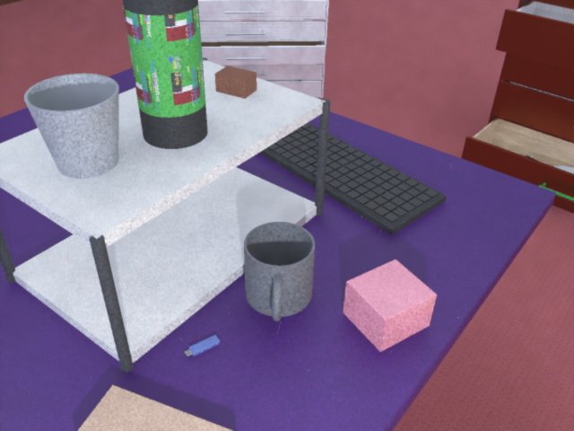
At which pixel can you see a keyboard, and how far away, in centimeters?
[356, 180], 90.3 centimeters

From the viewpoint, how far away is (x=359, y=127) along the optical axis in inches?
42.45

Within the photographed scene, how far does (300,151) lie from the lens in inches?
38.26

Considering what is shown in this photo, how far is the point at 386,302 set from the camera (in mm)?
638

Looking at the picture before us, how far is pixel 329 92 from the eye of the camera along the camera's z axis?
2.729 meters

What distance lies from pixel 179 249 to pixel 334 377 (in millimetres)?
277

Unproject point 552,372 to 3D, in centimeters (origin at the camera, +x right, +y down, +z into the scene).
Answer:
(66.9, 39.5, 143.1)

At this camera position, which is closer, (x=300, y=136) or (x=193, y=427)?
(x=193, y=427)

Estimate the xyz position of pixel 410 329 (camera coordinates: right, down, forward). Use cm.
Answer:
(14.3, 13.2, 65.9)

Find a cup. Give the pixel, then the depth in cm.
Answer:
(81,130), 55.1 cm

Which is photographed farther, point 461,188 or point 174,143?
point 461,188

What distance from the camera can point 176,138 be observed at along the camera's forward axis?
0.637m

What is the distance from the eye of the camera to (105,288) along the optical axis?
54.4 cm

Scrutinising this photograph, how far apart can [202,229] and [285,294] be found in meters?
0.191

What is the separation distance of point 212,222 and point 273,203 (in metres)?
0.100

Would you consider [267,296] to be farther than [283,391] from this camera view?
Yes

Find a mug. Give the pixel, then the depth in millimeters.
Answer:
[286,278], 653 millimeters

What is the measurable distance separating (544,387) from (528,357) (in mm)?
91

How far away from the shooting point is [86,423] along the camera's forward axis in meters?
0.543

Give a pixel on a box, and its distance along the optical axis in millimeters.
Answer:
(388, 304), 634 millimeters

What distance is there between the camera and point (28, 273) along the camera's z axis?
28.39 inches
